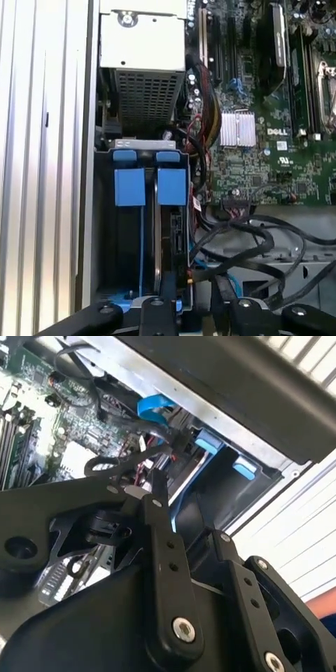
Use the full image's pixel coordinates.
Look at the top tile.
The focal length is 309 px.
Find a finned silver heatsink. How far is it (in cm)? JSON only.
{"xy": [237, 129], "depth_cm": 37.1}
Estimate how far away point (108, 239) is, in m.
0.343
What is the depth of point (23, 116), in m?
0.372
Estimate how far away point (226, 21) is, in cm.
39.7
